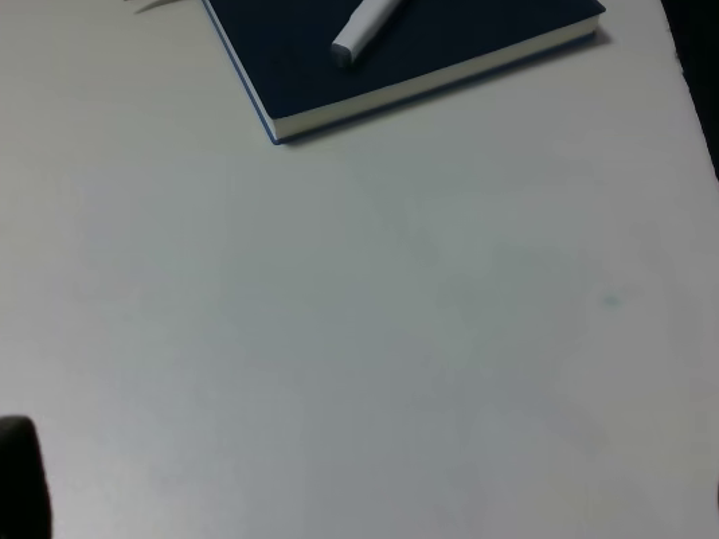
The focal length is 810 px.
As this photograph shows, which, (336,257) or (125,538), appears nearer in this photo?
(125,538)

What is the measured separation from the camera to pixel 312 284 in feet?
1.351

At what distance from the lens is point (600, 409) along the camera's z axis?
1.244ft

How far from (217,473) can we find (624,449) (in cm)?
18.1

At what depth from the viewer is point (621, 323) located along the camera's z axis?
15.84 inches

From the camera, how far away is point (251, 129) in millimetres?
465

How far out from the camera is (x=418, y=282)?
413 mm

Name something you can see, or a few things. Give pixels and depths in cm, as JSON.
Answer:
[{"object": "notebook", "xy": [481, 6], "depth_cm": 49.6}]

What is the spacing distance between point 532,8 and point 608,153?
106 millimetres

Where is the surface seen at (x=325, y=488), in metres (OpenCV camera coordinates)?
(-0.015, 0.095, 0.358)

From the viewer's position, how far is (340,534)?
34.8 cm

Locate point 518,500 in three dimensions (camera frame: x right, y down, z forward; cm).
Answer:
(6.8, 9.9, 35.7)

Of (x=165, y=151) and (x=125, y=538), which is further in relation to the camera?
(x=165, y=151)

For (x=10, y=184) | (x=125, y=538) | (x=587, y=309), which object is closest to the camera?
(x=125, y=538)

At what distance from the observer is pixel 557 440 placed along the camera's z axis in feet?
1.217

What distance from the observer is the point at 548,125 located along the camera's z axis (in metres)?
0.467

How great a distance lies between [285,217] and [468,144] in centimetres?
11.2

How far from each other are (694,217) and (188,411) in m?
0.277
